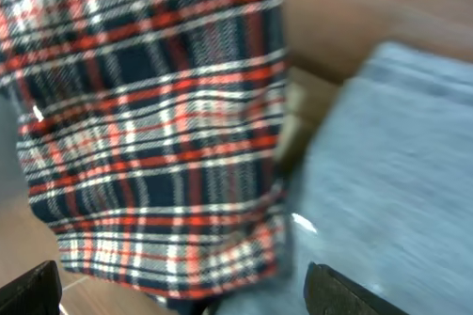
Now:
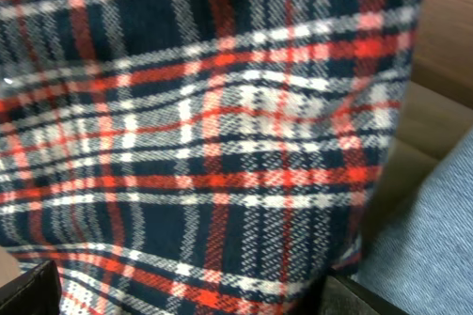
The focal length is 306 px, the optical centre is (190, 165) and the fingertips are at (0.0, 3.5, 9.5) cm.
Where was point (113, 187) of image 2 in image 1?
[123, 169]
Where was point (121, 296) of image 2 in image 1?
[140, 236]
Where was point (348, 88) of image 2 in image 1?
[253, 95]
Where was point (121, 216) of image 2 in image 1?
[130, 187]
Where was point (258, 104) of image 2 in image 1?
[206, 110]
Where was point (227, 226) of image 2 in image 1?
[198, 179]
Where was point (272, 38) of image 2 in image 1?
[209, 70]
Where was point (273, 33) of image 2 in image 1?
[209, 68]
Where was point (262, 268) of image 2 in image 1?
[221, 197]
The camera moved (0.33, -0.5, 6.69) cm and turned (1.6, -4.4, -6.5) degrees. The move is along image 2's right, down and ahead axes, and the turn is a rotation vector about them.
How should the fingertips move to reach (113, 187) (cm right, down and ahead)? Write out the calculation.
In image 1: (123, 169)
Lens distortion: small
With the camera's turn undone = (123, 169) rotated by (-1.6, 4.4, 6.5) degrees = (147, 171)
Parallax in x = 147 - 113 = 34 px
Pixels from centre = 147 - 190 = -43 px
Depth = (focal length × move right - pixels from centre × move ahead) / parallax = (306 × 0.33 - (-43) × 6.69) / 34 = (100.98 - (-287.67)) / 34 = 388.65 / 34 = 11.4 cm
Right of the camera = (x - centre x) × depth / focal length = (113 - 190) × 11.4 / 306 = -2.9 cm
Down from the camera = (y - centre y) × depth / focal length = (187 - 165) × 11.4 / 306 = 0.8 cm
From the fingertips = (right, down, depth) - fingertips = (-2.9, 0.8, 11.4) - (0.0, 3.5, 9.5) = (-2.9, -2.7, 1.9) cm
Between the fingers? no
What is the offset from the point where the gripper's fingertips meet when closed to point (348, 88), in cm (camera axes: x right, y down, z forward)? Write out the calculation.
In image 1: (253, 95)
Lens distortion: small
With the camera's turn undone = (253, 95) rotated by (-1.6, 4.4, 6.5) degrees = (285, 112)
Parallax in x = 285 - 348 = -63 px
Pixels from centre = 285 - 190 = 95 px
Depth = (focal length × move right - pixels from centre × move ahead) / parallax = (306 × 0.33 - 95 × 6.69) / (-63) = (100.98 - 635.55) / (-63) = -534.57 / (-63) = 8.5 cm
Right of the camera = (x - centre x) × depth / focal length = (348 - 190) × 8.5 / 306 = 4.4 cm
Down from the camera = (y - centre y) × depth / focal length = (88 - 165) × 8.5 / 306 = -2.1 cm
From the fingertips = (right, down, depth) - fingertips = (4.4, -2.1, 8.5) - (0.0, 3.5, 9.5) = (4.4, -5.6, -1.0) cm
Between the fingers? no
